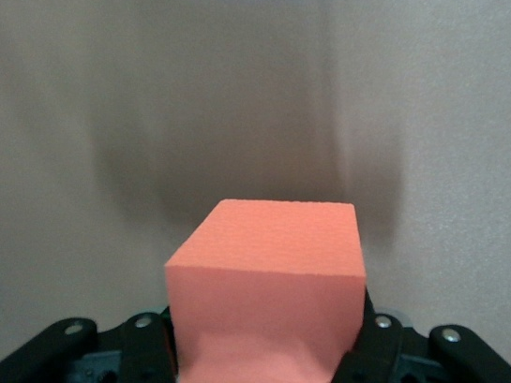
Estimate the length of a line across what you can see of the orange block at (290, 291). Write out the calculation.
True size ≈ 5.8 cm
Edges: (168, 291), (364, 291)
Size in pixels = 364 − 168 = 196 px
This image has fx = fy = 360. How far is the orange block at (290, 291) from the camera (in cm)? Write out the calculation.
Distance from the camera = focal length × true size / size in pixels = 360 × 5.8 / 196 = 10.7 cm
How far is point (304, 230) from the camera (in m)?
0.131
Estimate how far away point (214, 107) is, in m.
0.172
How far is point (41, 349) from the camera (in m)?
0.098
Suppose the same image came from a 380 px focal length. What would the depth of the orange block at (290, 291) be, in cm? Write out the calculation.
Distance from the camera = focal length × true size / size in pixels = 380 × 5.8 / 196 = 11.2 cm
